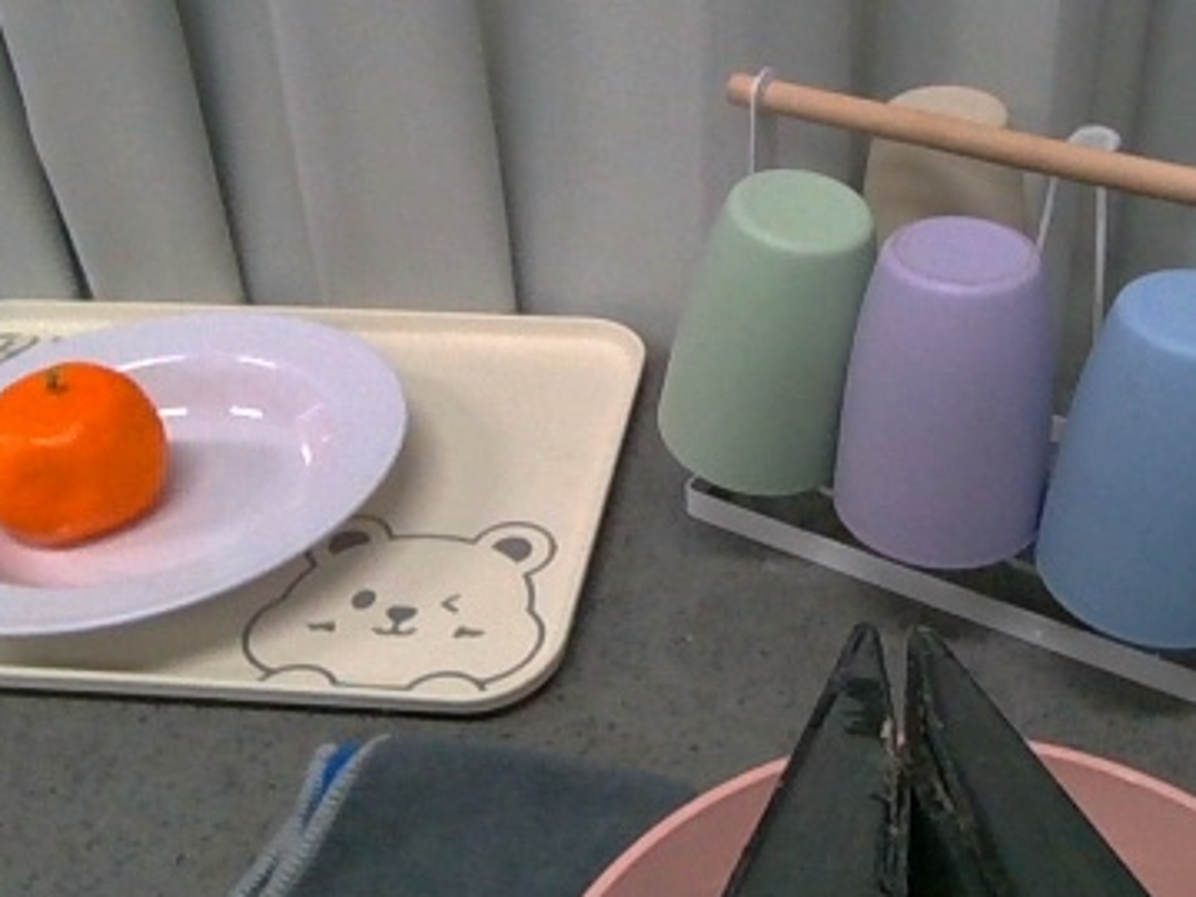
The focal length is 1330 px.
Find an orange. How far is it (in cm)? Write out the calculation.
Pixel: (64, 453)
Endpoints: (35, 372), (99, 533)
Size in pixels = √((99 − 35)² + (533 − 372)²) = 173 px
Real size ≈ 7.3 cm
Depth = focal length × real size ÷ size in pixels = 1330 × 7.3 ÷ 173 = 56.1 cm
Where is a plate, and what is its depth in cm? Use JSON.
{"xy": [287, 413], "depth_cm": 63.3}
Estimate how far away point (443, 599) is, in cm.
53.2
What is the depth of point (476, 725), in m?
0.477
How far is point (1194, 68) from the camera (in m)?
0.627
